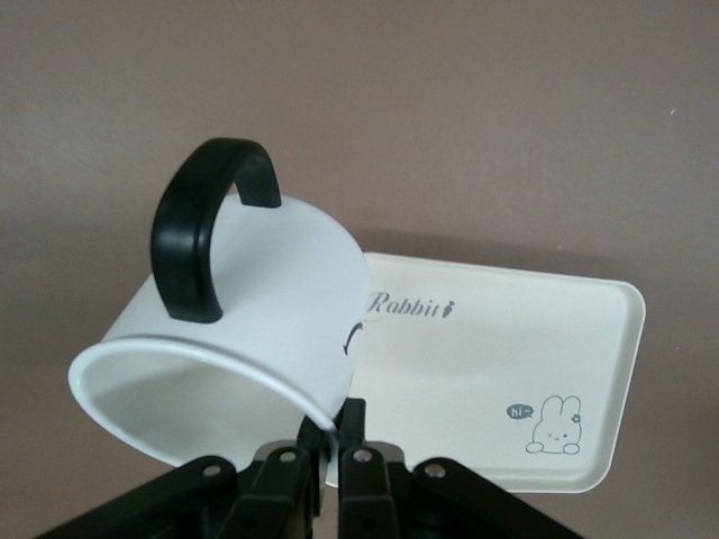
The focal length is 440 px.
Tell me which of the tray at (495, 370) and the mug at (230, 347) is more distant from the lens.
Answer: the tray
